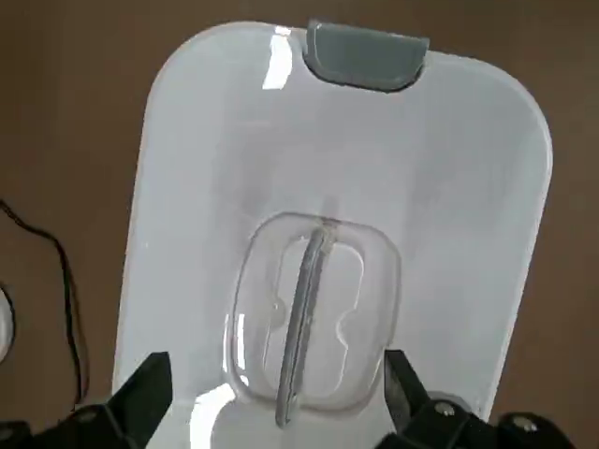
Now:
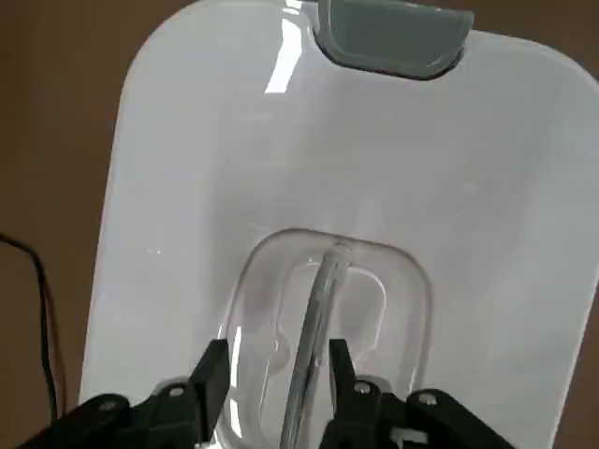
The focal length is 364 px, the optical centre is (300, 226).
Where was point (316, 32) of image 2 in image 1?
[305, 53]
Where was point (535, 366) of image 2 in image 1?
[483, 320]
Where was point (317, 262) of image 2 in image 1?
[307, 239]
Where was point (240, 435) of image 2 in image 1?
[247, 384]
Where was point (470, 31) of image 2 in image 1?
[426, 52]
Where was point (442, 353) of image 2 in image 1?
[409, 311]
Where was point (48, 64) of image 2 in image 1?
[65, 70]
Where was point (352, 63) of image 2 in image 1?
[333, 78]
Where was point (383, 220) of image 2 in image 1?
[360, 205]
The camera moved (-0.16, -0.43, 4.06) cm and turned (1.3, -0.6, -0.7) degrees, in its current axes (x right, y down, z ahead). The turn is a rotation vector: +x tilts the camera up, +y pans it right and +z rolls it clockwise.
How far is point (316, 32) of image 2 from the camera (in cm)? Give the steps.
Same point in image 1: (305, 53)
Lens distortion: small
With the camera's turn undone = (305, 53) rotated by (-1.3, 0.6, 0.7) degrees = (311, 63)
Parallax in y = 63 - 32 = 31 px
Pixels from centre = 63 - 226 = -163 px
Depth = (focal length × move down - pixels from centre × move ahead) / parallax = (364 × (-0.43) - (-163) × 4.06) / 31 = (-156.52 - (-661.78)) / 31 = 505.26 / 31 = 16.3 cm
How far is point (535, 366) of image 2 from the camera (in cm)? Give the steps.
Same point in image 1: (483, 320)
Lens distortion: small
With the camera's turn undone = (483, 320) rotated by (-1.3, 0.6, 0.7) degrees = (488, 332)
Parallax in x = 488 - 535 = -47 px
Pixels from centre = 488 - 300 = 188 px
Depth = (focal length × move right - pixels from centre × move ahead) / parallax = (364 × (-0.16) - 188 × 4.06) / (-47) = (-58.24 - 763.28) / (-47) = -821.52 / (-47) = 17.5 cm
